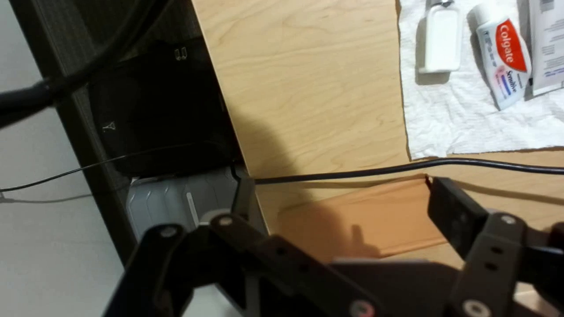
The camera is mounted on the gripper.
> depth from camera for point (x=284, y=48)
Approximately 12.7 inches
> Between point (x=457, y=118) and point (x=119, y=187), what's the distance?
Approximately 46.8 inches
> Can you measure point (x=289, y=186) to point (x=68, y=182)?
Approximately 39.0 inches
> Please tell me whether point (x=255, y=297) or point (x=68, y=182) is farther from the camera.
Point (x=68, y=182)
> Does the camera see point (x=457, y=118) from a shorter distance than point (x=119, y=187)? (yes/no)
Yes
